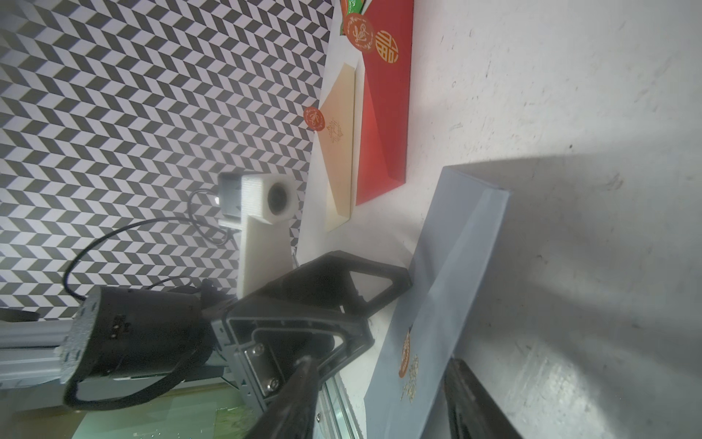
Which gripper-frame move puts the fingers right at the gold emblem located at (386, 43)?

Roughly 1.3 centimetres right, 12.6 centimetres up and 18.4 centimetres forward.

In the gripper frame, how far must I translate up or down so I'm aligned with the envelope located at (386, 90)?

Move 9.3 centimetres up.

gripper pushed 12 centimetres where it points... still short of the envelope located at (386, 90)?

Yes

Looking at the image, how far left or right of the fingertips is the envelope located at (386, 90)?

Probably 1.3 centimetres right.

